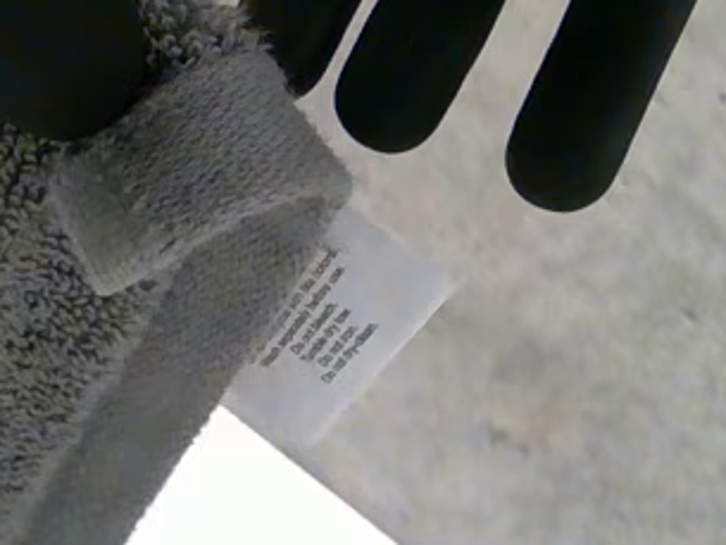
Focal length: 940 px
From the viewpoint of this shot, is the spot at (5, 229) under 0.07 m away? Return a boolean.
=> false
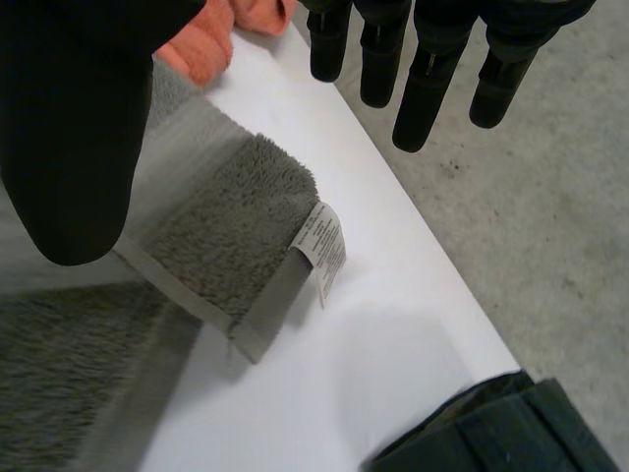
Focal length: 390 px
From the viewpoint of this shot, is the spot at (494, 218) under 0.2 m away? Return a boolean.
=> false
